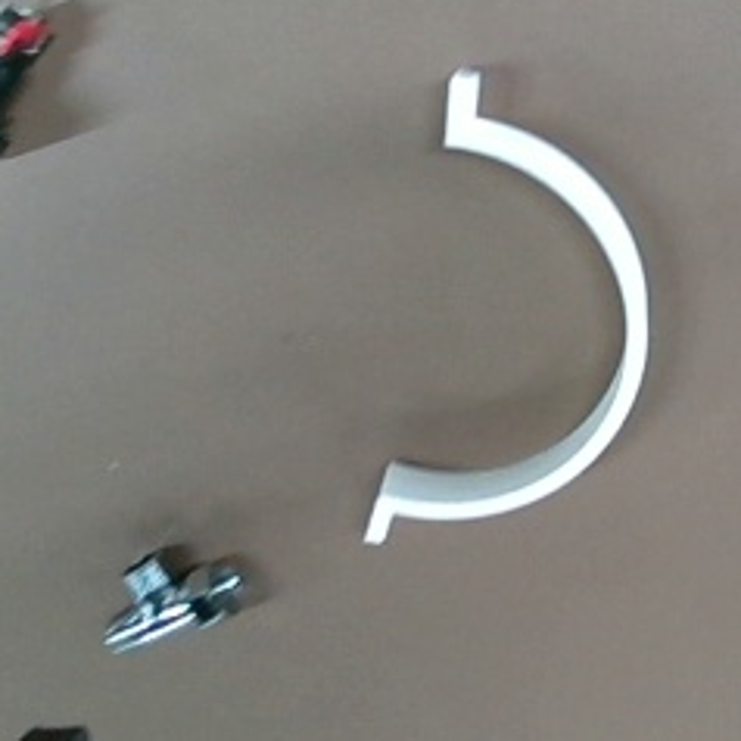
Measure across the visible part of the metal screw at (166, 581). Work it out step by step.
Actual size ≈ 3.6 cm
Edge pixels: (156, 549), (182, 629)
Size in the image = √((182 − 156)² + (629 − 549)²) = 84 px
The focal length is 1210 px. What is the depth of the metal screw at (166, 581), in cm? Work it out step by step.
Distance from the camera = focal length × actual size ÷ size in the image = 1210 × 3.6 ÷ 84 = 51.9 cm
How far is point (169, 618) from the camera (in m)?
0.521
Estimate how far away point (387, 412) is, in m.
0.500
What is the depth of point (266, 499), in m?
0.517
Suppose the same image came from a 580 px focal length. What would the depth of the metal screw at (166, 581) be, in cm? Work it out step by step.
Distance from the camera = focal length × actual size ÷ size in the image = 580 × 3.6 ÷ 84 = 24.9 cm
